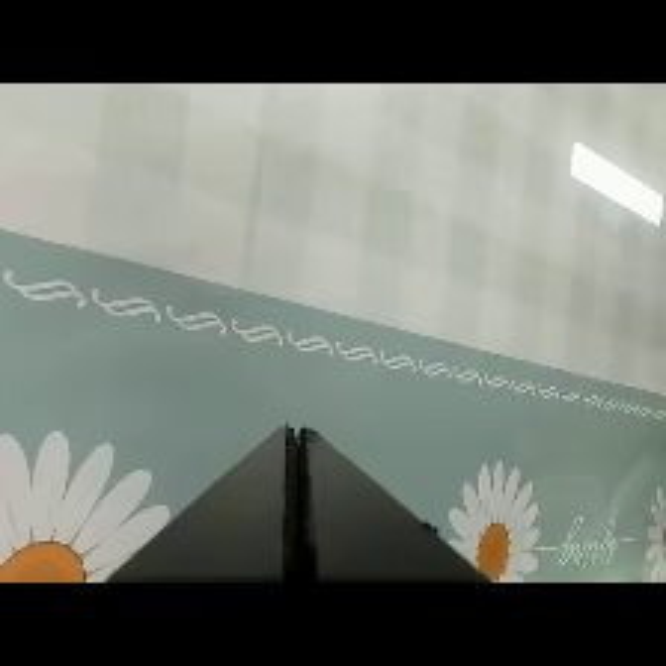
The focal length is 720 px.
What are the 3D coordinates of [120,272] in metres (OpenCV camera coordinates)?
(-0.077, -0.029, 0.290)

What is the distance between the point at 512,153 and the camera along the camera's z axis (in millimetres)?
483

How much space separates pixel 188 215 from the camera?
0.31 meters

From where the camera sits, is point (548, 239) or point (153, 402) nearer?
point (153, 402)

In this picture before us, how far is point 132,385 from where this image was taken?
0.29 metres

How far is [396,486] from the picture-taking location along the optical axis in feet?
1.33

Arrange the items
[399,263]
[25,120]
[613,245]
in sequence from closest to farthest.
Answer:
1. [25,120]
2. [399,263]
3. [613,245]

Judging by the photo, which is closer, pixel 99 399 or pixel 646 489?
pixel 99 399

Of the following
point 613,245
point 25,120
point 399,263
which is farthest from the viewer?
point 613,245

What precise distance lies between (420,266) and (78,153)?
0.21 metres

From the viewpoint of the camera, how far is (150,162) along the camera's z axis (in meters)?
0.30

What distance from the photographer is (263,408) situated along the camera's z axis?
340 millimetres

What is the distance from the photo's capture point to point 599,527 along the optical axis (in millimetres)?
570

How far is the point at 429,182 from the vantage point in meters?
0.42

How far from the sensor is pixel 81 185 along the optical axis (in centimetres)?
27.9

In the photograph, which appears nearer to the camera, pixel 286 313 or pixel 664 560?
pixel 286 313

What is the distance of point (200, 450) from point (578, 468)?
0.34m

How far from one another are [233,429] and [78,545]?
0.08 metres

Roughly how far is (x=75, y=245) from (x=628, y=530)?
0.53 meters

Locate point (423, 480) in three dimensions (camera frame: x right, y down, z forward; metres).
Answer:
(0.067, 0.080, 0.421)

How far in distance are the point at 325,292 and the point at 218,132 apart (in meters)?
0.10

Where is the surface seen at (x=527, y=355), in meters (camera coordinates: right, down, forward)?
(0.151, 0.008, 0.497)

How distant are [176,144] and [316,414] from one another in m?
0.15
